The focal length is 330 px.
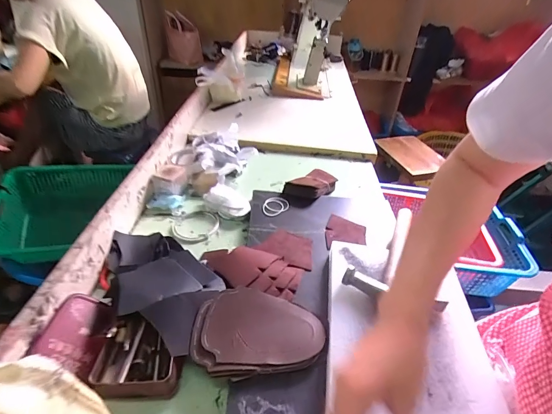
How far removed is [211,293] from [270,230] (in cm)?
18.0

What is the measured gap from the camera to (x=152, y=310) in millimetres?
419

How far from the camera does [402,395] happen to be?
0.268 metres

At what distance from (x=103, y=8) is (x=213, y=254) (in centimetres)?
110.2

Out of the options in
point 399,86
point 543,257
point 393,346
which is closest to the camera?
point 393,346

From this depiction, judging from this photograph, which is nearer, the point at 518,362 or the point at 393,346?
the point at 393,346

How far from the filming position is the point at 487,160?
0.364m

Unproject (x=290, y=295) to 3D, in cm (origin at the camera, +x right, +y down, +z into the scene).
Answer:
(2.1, 13.3, 49.1)

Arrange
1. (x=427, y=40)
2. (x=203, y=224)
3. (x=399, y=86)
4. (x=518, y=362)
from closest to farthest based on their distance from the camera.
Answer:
(x=518, y=362) < (x=203, y=224) < (x=427, y=40) < (x=399, y=86)

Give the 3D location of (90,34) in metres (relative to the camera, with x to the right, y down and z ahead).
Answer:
(-0.600, -0.557, 1.054)

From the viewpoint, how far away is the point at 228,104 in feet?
3.633

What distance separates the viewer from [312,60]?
1.289m

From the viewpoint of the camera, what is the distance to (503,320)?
47.1 centimetres

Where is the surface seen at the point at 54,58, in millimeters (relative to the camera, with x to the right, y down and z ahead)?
(-670, -449, 983)

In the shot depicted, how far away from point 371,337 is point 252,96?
1024mm

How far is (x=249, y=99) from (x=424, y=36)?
1527 mm

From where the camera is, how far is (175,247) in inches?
21.61

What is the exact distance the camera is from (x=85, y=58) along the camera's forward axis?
1.139 meters

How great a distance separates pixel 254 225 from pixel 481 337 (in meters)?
0.405

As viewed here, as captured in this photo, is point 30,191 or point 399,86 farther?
point 399,86

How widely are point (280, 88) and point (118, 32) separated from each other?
0.626 meters

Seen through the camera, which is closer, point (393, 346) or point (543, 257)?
point (393, 346)

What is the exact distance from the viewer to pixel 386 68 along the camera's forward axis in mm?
2384
